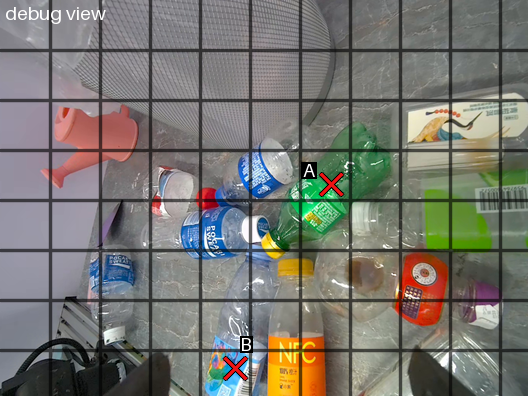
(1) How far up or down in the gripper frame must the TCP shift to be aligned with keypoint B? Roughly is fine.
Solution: down 0.17 m
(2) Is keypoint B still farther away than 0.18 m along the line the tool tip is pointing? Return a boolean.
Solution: false
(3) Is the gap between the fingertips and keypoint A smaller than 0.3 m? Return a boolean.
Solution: true
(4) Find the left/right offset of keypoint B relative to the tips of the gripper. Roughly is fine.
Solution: left 0.05 m
